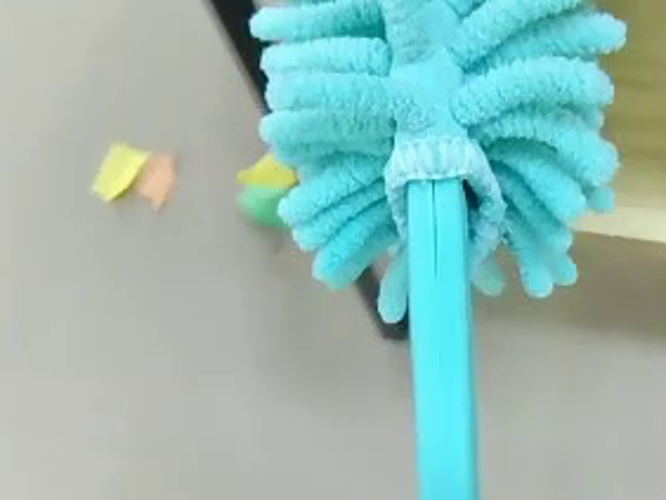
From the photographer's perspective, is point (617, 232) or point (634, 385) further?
point (634, 385)

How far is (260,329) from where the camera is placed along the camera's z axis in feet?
1.450

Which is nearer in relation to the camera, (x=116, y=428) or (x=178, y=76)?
(x=116, y=428)

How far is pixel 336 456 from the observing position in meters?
0.411

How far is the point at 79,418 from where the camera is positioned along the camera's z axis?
1.456 feet

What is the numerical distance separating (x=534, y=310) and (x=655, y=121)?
167 millimetres

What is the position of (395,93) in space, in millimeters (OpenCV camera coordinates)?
(10, -25, 134)

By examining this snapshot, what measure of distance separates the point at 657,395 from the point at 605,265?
7.1cm

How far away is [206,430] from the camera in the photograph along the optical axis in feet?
1.405

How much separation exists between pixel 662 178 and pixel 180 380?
0.273 m

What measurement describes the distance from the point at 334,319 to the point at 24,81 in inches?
10.66

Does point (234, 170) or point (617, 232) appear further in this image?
point (234, 170)

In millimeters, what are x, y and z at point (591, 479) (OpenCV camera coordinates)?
(123, 108, 384)

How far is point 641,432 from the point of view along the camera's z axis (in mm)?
387

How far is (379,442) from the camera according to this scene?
410 millimetres

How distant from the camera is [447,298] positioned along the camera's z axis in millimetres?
131

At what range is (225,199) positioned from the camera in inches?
18.64

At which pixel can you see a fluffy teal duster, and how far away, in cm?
(440, 55), 13.5 cm
